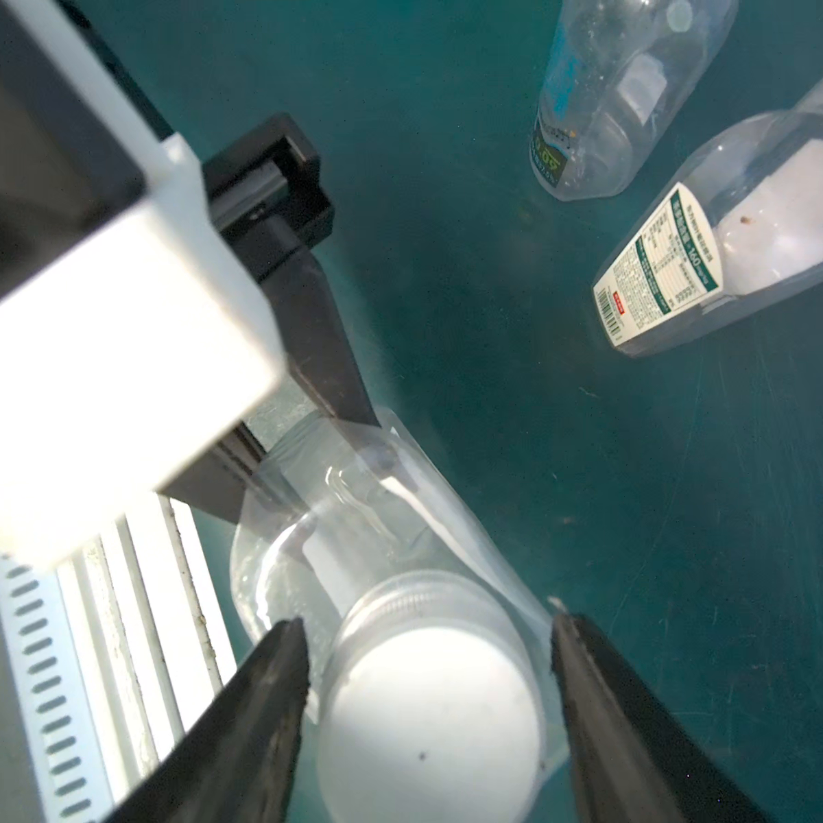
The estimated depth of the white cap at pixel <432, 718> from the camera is 3 inches.
